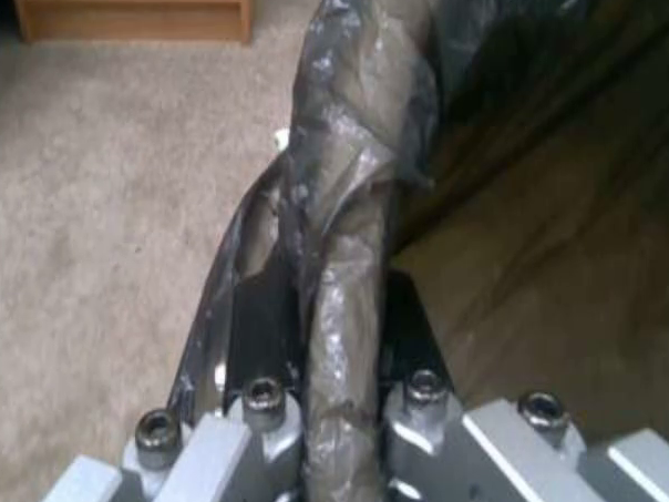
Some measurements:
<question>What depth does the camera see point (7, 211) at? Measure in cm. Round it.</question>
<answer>62 cm</answer>
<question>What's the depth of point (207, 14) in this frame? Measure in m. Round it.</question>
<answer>0.91 m</answer>
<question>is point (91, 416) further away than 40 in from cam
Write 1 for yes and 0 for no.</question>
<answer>0</answer>
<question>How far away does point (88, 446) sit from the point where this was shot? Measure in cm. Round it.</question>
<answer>46 cm</answer>
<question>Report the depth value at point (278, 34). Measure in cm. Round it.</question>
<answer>94 cm</answer>
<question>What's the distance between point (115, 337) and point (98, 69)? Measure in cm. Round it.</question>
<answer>44 cm</answer>
